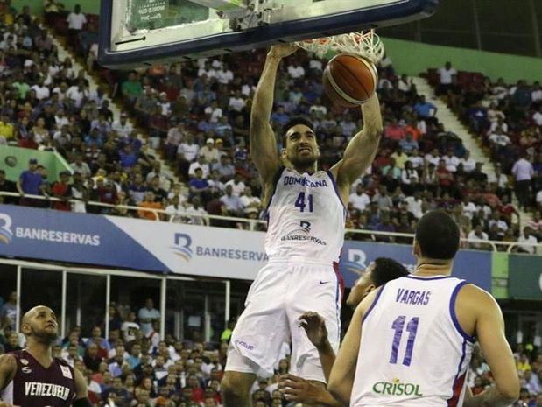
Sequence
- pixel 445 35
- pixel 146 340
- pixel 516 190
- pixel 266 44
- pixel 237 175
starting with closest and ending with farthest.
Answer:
pixel 266 44, pixel 146 340, pixel 237 175, pixel 516 190, pixel 445 35

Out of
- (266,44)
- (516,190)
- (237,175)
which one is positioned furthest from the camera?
(516,190)

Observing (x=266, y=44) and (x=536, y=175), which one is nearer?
(x=266, y=44)

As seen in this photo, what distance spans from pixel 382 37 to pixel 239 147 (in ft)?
31.7

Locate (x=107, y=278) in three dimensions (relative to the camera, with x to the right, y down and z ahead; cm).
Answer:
(-281, 129, 2295)

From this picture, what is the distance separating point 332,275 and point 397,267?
1687mm

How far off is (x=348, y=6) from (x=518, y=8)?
28841mm

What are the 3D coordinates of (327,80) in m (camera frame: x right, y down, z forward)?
(0.38, -0.81, 8.88)

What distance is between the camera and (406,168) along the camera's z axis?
2742 centimetres

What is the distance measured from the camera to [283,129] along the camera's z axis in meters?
9.25

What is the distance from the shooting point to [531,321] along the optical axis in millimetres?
28141

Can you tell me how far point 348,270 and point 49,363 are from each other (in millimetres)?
15019

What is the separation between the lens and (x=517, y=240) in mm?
26797

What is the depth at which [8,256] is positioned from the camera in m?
21.8

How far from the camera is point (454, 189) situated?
27.8 m

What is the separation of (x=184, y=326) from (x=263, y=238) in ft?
6.94

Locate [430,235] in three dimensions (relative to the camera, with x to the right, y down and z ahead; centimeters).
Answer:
(70, 14, 586)

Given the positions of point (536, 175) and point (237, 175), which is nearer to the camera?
point (237, 175)

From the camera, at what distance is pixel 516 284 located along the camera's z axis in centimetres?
2639

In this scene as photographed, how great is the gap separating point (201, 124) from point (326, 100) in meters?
4.03

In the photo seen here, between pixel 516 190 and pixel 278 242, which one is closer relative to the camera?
pixel 278 242

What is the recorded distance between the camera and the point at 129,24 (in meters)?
8.82

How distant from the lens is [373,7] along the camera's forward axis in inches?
297
